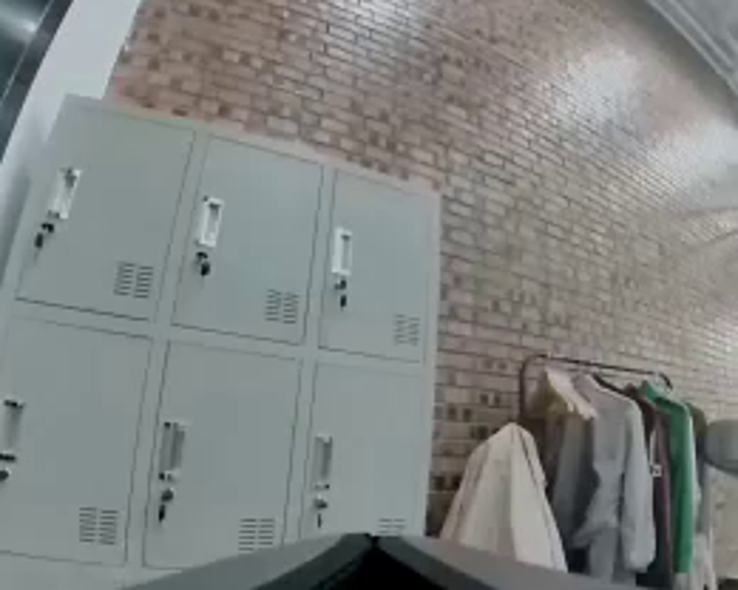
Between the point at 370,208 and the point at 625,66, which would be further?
the point at 625,66

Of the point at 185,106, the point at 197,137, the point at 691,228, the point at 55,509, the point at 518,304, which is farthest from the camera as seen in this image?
the point at 691,228

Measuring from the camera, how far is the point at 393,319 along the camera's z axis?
3.016 ft

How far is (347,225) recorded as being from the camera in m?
0.918

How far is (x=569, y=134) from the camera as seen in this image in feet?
6.876

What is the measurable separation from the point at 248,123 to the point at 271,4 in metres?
0.587

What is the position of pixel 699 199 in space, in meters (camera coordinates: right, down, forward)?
(2.364, -0.707, 2.675)

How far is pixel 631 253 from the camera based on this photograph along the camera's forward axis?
7.071ft

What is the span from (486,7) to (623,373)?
201.3 centimetres

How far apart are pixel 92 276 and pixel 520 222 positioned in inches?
63.70

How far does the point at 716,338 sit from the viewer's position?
2.498 metres

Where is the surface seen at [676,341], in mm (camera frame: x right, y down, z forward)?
(1816, 249, 2247)

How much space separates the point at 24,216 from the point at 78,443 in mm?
398

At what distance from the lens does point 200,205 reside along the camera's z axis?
2.523 feet

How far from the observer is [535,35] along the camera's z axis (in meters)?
2.200

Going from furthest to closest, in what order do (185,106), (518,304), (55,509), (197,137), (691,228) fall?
(691,228), (518,304), (185,106), (197,137), (55,509)

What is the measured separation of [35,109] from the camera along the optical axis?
25.95 inches

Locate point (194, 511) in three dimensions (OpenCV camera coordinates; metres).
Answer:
(-0.295, 0.370, 0.638)

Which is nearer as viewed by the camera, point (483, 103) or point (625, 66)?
point (483, 103)

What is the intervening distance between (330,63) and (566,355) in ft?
4.991

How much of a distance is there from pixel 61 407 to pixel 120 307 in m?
0.193

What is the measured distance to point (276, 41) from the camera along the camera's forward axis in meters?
1.431

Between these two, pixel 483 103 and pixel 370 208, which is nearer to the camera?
pixel 370 208
